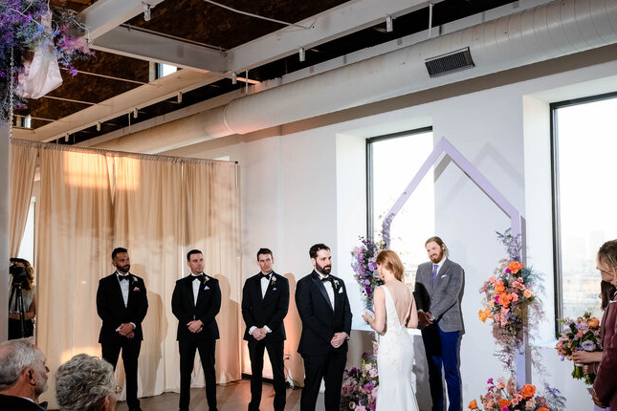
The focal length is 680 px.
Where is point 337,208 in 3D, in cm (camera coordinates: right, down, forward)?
(34, 4, 816)

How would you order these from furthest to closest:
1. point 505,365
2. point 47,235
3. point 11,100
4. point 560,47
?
point 47,235
point 505,365
point 560,47
point 11,100

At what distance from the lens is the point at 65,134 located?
11.3 metres

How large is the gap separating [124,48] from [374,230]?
11.9ft

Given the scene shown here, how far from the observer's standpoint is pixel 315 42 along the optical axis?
6769mm

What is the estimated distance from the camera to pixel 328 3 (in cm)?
718

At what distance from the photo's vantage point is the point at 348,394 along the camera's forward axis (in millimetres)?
6586

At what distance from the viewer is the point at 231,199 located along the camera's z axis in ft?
30.4

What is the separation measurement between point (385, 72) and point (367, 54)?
54.4 inches

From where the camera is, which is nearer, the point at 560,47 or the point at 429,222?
the point at 560,47

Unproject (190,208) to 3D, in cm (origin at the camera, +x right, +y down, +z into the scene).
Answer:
(-151, 5, 881)

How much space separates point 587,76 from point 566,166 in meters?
1.03

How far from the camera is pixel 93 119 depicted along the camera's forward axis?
34.3 ft

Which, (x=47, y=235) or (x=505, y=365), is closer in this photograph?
(x=505, y=365)

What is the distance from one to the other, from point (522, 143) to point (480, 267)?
1.22m

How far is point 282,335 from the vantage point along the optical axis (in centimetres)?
708

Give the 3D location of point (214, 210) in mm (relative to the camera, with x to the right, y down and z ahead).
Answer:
(-1242, 72, 9069)

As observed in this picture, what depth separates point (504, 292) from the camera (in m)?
5.79

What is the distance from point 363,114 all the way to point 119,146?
4.49m

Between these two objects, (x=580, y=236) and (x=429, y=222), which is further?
(x=429, y=222)

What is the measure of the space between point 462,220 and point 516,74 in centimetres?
146

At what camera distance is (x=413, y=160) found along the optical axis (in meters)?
8.03

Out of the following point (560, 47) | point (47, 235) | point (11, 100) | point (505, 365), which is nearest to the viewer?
point (11, 100)
